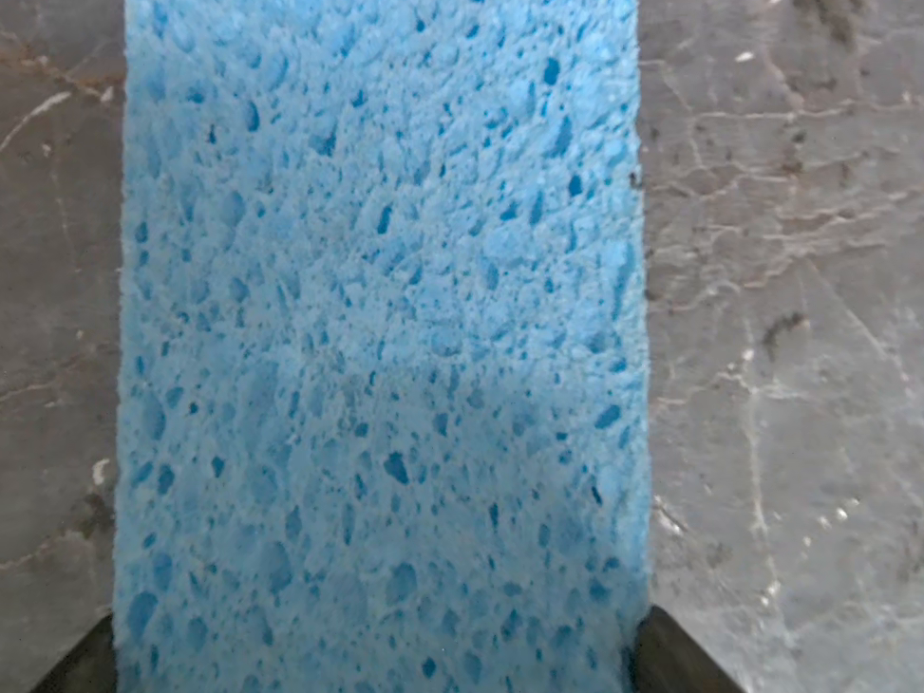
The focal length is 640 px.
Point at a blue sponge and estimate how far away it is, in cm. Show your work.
Pixel: (386, 375)
Edges: (123, 350), (647, 360)
Size in the image = √((647 - 123)² + (360 - 350)²) = 524 px
Real size ≈ 7.3 cm
Depth = focal length × real size / size in the image = 640 × 7.3 / 524 = 8.9 cm
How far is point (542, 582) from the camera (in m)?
0.086
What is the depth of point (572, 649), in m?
0.086
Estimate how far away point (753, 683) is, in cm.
10.3
